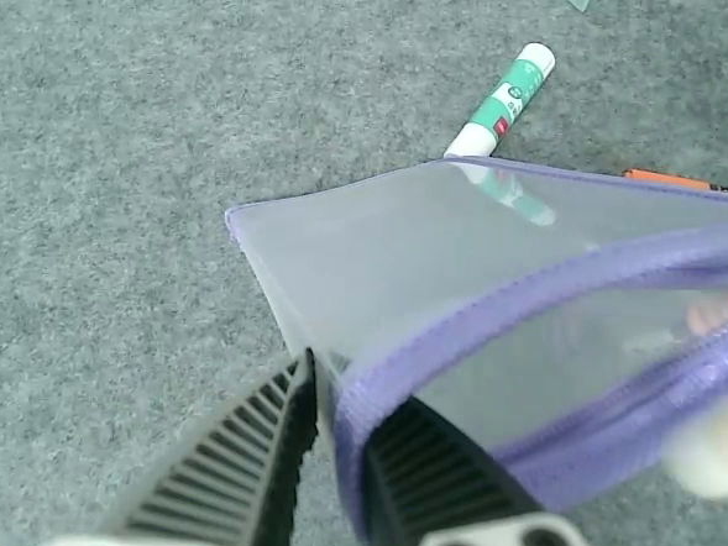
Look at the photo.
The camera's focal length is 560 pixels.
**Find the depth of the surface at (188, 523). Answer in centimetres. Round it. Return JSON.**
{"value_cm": 8}

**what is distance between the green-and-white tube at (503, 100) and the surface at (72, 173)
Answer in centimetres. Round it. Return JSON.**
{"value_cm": 24}

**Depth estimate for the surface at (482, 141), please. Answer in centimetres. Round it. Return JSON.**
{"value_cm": 29}

